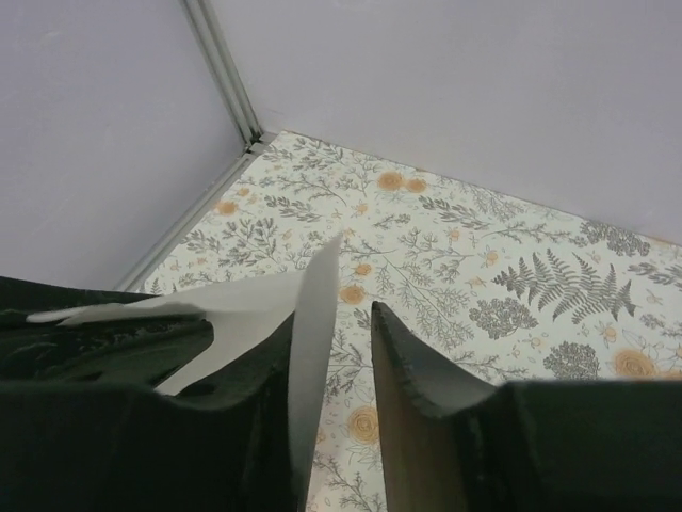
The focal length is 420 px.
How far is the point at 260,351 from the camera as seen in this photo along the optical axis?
0.099 meters

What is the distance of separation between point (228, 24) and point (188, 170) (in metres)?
0.235

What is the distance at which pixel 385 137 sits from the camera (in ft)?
2.055

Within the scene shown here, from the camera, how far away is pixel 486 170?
573 mm

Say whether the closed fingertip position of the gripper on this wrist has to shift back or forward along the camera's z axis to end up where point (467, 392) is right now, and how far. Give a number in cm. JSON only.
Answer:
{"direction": "back", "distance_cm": 7.7}

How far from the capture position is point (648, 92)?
1.284ft

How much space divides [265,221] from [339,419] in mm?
314

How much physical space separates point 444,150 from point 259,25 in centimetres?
31.2

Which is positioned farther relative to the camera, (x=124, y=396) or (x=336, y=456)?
(x=336, y=456)

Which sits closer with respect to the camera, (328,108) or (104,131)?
(104,131)

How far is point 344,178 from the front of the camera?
0.656 meters

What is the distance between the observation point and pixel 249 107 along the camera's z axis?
0.735 meters

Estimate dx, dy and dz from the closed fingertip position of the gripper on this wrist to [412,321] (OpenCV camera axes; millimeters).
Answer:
(83, 54, 354)

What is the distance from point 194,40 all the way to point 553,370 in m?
0.657

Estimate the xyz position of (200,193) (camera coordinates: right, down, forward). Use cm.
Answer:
(-25.6, -11.9, 74.0)

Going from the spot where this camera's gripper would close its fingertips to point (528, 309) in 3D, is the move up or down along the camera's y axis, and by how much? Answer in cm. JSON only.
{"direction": "down", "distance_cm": 3.9}

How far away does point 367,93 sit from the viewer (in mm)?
575

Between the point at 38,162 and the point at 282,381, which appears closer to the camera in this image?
the point at 282,381

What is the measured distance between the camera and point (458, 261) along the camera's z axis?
539 mm

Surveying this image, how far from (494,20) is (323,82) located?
0.861ft

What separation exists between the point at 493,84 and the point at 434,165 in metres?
0.168

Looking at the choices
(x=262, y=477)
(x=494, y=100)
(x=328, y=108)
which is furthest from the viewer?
(x=328, y=108)

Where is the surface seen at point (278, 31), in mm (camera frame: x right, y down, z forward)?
(-91, -314, 569)

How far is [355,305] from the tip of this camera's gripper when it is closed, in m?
0.379

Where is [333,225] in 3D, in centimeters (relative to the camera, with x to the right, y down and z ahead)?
(-1.8, -5.0, 60.5)

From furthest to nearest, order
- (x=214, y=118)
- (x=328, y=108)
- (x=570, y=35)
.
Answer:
(x=214, y=118) > (x=328, y=108) > (x=570, y=35)

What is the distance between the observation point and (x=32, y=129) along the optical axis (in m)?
0.484
